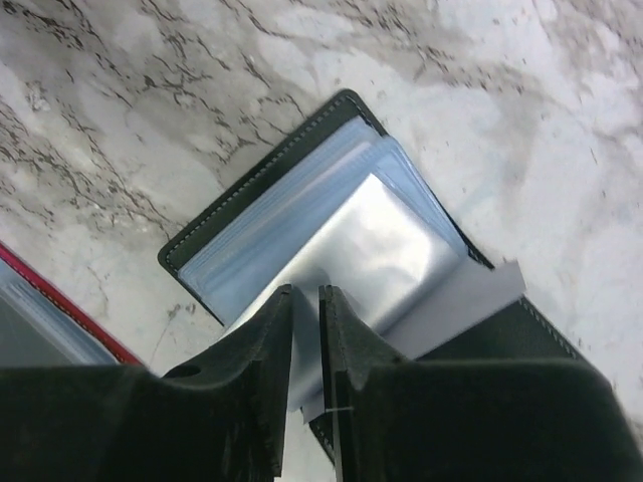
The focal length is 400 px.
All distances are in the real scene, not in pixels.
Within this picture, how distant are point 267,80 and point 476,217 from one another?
0.341 ft

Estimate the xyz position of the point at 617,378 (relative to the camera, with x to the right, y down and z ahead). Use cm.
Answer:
(14.3, 6.6, 19.0)

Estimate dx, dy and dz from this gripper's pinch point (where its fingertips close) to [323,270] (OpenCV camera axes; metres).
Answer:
(0.005, -0.009, 0.013)

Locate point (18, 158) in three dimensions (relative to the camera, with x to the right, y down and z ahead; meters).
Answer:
(-0.121, -0.034, 0.153)

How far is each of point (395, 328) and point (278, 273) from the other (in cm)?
5.5

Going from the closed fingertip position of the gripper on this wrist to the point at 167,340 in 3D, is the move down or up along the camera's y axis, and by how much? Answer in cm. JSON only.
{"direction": "down", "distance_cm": 2.3}

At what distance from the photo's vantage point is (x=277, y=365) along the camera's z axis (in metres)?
0.096

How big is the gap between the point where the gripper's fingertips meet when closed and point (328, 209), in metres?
0.035

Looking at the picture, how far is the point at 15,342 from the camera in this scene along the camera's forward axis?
6.06 inches

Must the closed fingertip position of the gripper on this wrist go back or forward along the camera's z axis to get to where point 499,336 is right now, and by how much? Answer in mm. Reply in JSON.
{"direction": "forward", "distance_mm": 23}

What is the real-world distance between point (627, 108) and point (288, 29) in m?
0.146

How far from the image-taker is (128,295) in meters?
0.167

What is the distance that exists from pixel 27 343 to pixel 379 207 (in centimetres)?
15.0

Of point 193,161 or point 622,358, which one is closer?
point 193,161

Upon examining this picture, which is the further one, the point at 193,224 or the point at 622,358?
the point at 622,358

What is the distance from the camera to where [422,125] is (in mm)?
161

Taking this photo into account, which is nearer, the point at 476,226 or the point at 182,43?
the point at 182,43

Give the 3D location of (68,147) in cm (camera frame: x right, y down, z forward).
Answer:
(-10.1, -3.8, 15.4)

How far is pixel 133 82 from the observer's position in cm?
15.1

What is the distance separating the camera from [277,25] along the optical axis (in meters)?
0.151

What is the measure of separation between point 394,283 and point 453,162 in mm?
57

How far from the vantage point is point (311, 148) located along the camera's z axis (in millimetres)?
157

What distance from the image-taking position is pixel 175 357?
0.568 ft

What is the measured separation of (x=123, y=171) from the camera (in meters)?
0.157

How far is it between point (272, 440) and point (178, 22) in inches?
5.85
